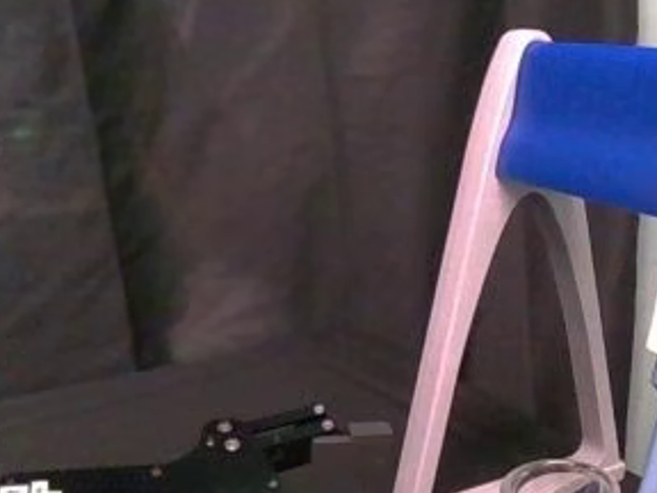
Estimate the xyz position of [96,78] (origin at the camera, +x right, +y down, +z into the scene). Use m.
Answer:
(-0.162, -0.118, 0.699)

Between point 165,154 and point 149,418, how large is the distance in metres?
0.20

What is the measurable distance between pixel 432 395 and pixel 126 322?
0.34m

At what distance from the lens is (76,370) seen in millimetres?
738

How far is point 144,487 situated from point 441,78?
21.66 inches

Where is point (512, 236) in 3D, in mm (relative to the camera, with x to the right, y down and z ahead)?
(183, -10, 886)

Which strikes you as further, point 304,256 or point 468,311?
point 304,256

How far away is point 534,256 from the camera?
887 mm

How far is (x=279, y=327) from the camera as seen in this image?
0.81 metres

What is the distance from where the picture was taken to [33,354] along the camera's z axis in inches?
28.48

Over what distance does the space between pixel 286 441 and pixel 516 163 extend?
18.3 centimetres

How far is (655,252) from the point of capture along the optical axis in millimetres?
860

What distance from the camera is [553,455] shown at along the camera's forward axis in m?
0.59

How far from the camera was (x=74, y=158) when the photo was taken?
27.66 inches

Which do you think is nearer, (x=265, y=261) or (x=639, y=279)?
(x=265, y=261)

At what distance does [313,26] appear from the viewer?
0.76 meters

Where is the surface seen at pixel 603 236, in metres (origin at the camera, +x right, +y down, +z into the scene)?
(0.270, -0.011, 0.862)

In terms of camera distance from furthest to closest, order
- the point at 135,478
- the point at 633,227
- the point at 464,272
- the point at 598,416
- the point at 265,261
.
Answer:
the point at 633,227 > the point at 265,261 > the point at 598,416 > the point at 464,272 > the point at 135,478

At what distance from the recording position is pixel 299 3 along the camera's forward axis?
0.75 m

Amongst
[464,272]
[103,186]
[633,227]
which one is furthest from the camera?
[633,227]

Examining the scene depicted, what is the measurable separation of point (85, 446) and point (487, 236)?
331mm

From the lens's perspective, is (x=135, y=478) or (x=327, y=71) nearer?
(x=135, y=478)

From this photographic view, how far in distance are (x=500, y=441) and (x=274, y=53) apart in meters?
0.35
